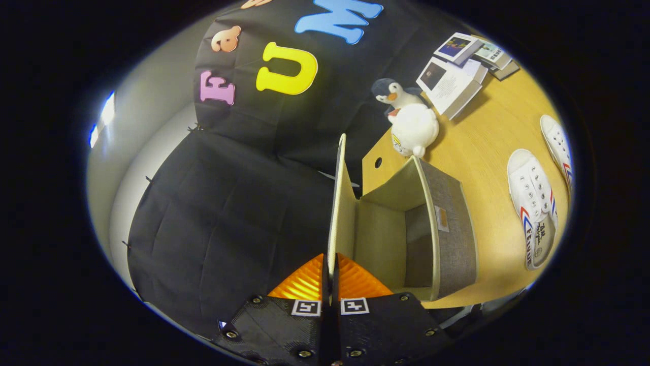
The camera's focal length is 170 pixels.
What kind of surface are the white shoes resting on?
They are resting on a light-coloured wooden surface.

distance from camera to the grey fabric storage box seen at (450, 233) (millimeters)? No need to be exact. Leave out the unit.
178

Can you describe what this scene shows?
A gripper with orange fingers is at a fabric box on a light wooden surface, with soft toys, books and a pair of white shoes nearby. Black material covers the area beside it, and large colourful letters are displayed on part of it.

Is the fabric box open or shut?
Open

